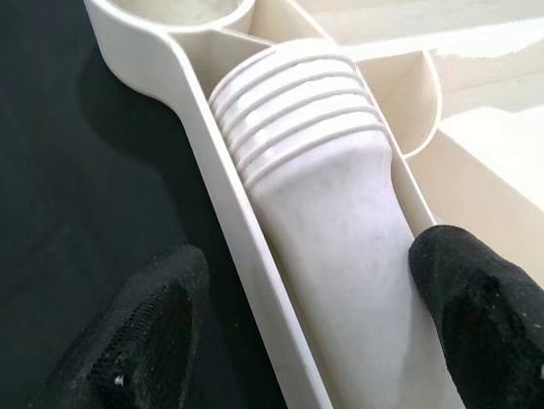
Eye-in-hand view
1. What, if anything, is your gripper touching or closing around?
A white plastic piece
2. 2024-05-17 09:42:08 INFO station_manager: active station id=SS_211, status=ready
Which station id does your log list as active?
The active station id is SS_211.
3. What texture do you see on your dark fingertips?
A fine, woven-looking texture
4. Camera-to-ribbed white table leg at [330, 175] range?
10 centimeters
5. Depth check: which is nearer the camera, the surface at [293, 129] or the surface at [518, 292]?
the surface at [518, 292]
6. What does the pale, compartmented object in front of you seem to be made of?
Molded plastic
